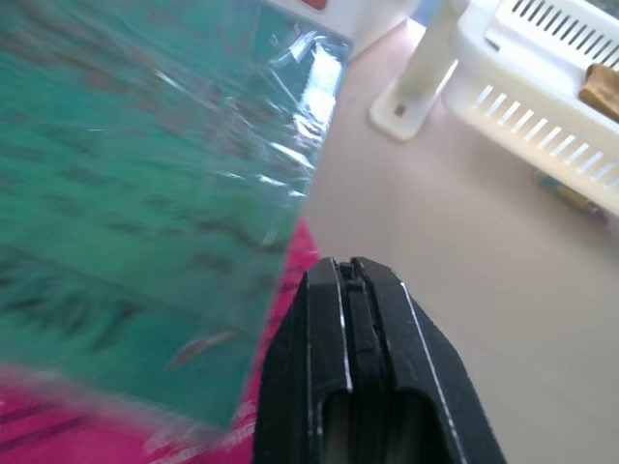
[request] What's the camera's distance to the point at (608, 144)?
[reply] 22.0 centimetres
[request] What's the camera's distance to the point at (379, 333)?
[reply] 6.5 centimetres
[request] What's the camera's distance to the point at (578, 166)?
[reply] 24.0 centimetres
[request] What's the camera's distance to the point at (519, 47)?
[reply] 35.7 centimetres
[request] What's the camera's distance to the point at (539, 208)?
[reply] 29.2 centimetres
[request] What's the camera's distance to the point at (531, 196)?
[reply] 29.8 centimetres
